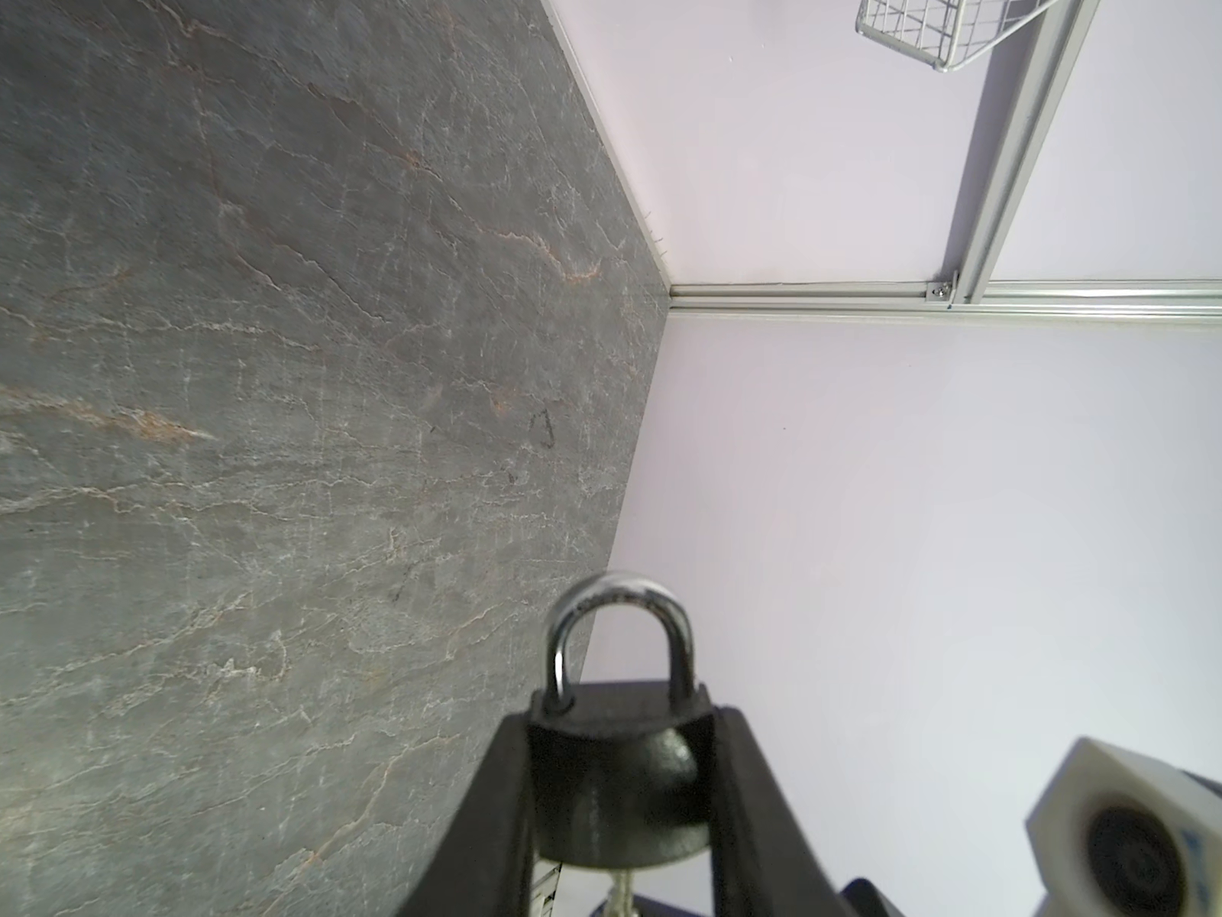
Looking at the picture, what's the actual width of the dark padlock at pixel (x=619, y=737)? 0.030m
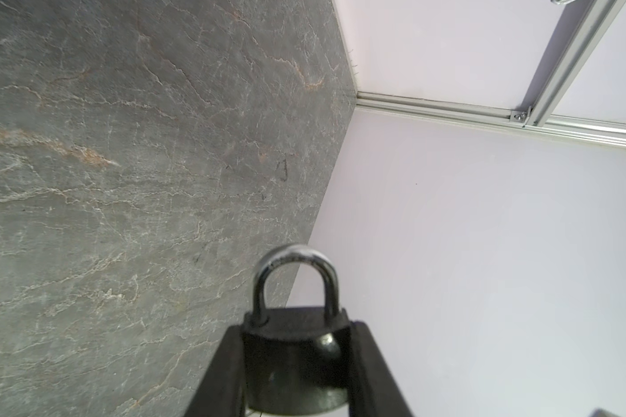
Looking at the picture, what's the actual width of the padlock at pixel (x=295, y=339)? 0.030m
